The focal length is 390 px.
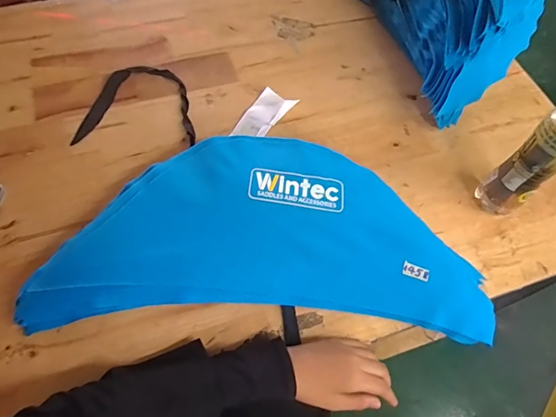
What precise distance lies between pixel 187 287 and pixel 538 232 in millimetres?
525

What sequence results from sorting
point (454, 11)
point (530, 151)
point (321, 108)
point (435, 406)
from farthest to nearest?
1. point (435, 406)
2. point (321, 108)
3. point (454, 11)
4. point (530, 151)

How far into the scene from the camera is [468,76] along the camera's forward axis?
1.939 feet

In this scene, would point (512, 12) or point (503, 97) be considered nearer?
point (512, 12)

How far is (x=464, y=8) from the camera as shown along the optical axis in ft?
1.856

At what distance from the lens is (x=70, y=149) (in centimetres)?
61.6

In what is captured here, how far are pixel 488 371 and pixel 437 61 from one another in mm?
1114

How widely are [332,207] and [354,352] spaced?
18.3 cm

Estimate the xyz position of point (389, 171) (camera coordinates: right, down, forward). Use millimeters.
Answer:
(178, -58, 633)

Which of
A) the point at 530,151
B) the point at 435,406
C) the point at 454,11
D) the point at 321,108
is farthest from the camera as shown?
the point at 435,406

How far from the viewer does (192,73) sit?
0.707m

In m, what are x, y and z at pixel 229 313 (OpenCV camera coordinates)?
(-0.063, 0.136, 0.508)

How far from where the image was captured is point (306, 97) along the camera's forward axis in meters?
0.697

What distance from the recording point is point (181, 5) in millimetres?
790

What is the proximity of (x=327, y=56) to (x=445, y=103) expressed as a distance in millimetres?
252

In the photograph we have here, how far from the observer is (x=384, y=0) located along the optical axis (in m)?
0.764

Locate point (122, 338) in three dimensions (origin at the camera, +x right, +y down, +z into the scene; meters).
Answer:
(-0.190, 0.159, 0.477)

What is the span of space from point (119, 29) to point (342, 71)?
429 millimetres

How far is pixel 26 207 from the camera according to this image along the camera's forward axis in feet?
1.851

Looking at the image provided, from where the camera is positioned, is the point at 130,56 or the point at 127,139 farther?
the point at 130,56

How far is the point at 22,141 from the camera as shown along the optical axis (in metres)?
0.611

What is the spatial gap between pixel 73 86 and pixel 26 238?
0.276 meters

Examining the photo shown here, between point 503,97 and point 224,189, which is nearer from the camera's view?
point 224,189
